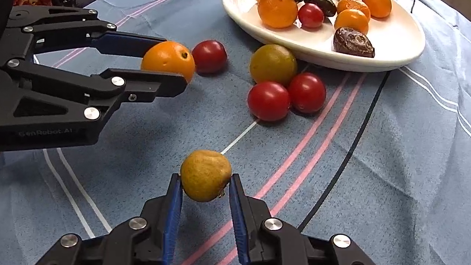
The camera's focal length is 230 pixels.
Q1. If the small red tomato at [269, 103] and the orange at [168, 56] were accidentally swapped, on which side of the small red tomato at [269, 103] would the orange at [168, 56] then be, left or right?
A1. right

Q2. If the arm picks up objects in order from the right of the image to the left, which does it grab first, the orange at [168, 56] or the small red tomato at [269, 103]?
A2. the small red tomato

